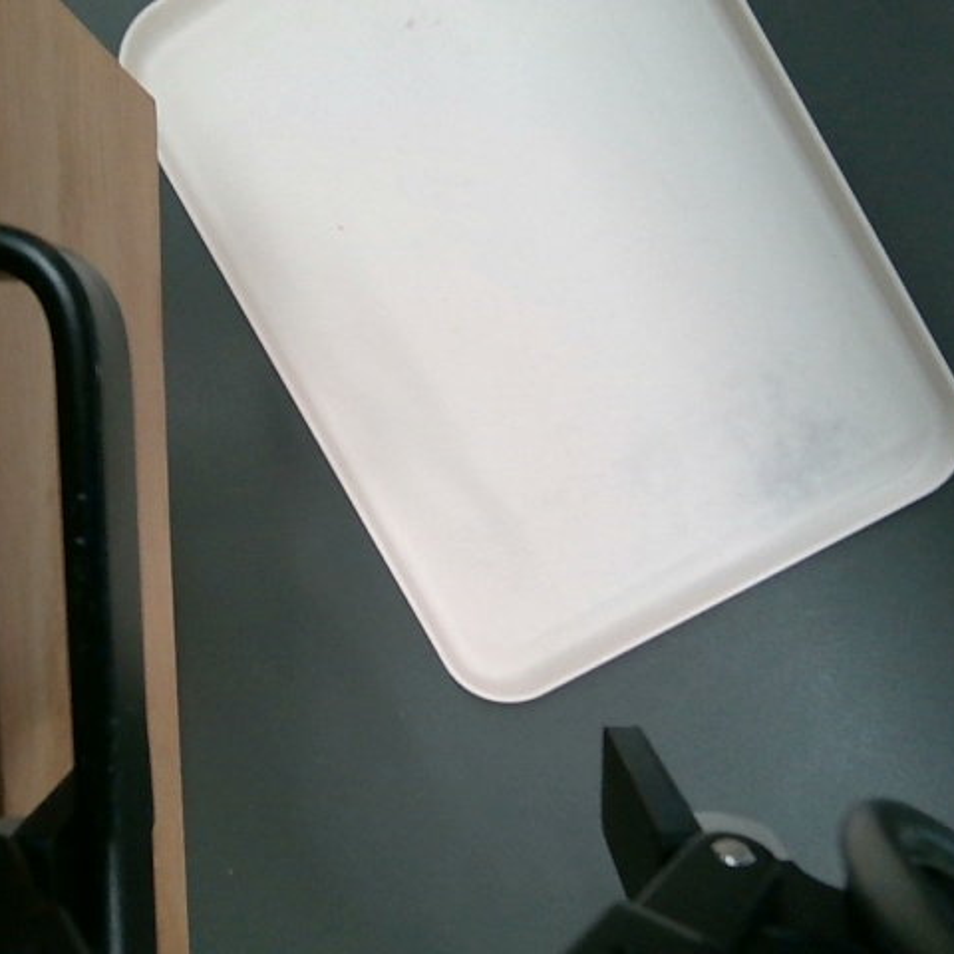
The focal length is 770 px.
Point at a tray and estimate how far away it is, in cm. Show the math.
Location: (569, 289)
Endpoints: (288, 388), (799, 104)
Apparent size = sqrt((799 - 288)**2 + (388 - 104)**2) = 585 px
Real size ~ 26.8 cm
Depth = focal length * real size / apparent size = 770 * 26.8 / 585 = 35.3 cm
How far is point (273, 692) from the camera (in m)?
0.393
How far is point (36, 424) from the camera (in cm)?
16.1
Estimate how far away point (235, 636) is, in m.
0.392
